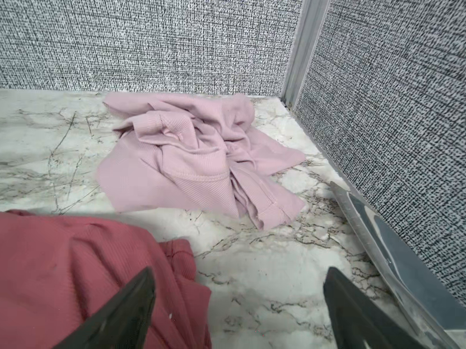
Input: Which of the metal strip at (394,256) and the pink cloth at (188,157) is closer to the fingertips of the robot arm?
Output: pink cloth
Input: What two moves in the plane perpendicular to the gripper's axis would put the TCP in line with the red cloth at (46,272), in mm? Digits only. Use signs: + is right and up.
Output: (-121, -23)
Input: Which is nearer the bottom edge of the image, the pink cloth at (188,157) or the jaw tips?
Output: the jaw tips
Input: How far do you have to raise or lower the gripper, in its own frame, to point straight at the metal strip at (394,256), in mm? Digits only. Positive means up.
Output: -72
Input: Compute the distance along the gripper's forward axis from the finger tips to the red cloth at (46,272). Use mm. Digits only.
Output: 21
